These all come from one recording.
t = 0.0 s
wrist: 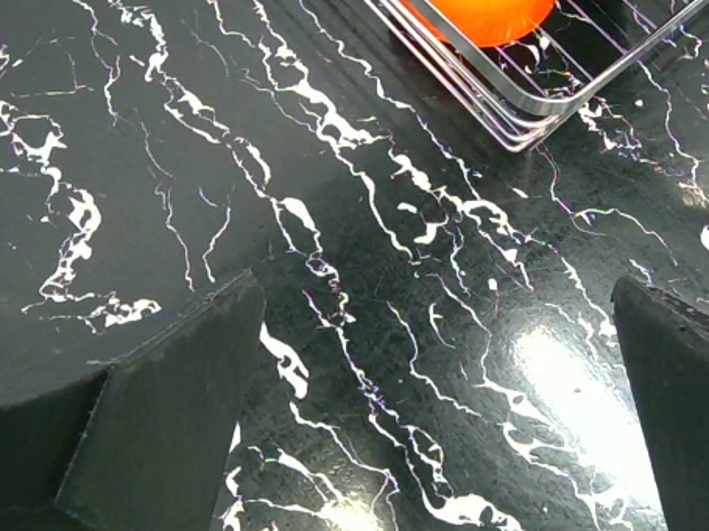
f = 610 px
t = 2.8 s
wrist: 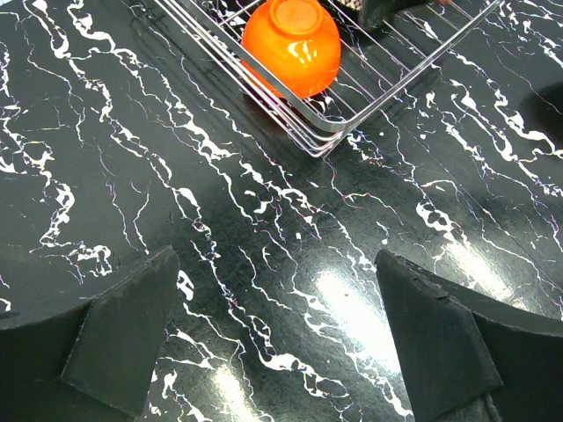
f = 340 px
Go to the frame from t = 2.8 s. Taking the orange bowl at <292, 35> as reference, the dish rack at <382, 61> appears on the right side in the photo.
